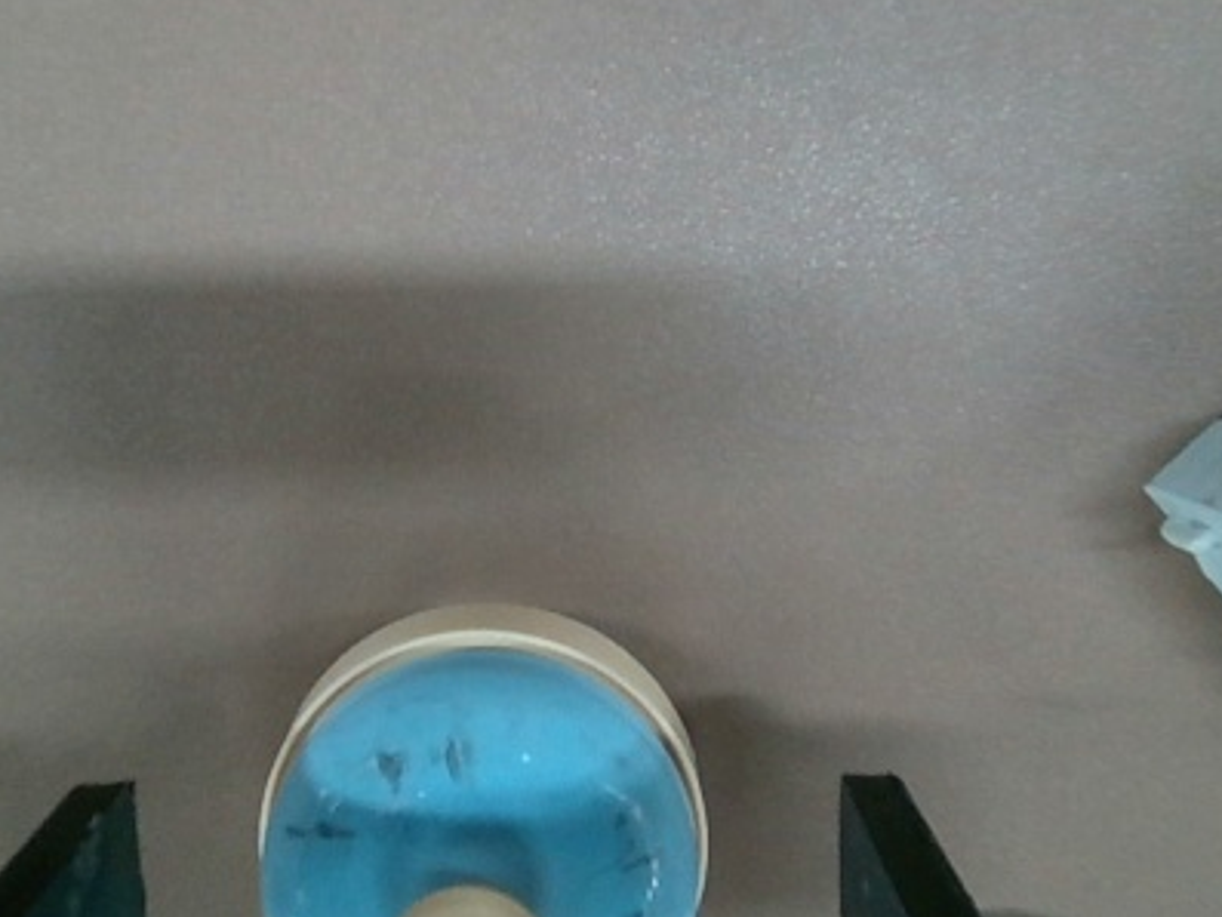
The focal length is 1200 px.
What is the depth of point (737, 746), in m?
0.177
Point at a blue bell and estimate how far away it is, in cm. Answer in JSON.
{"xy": [478, 850], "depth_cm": 14.1}
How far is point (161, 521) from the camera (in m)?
0.173
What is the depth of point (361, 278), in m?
0.171
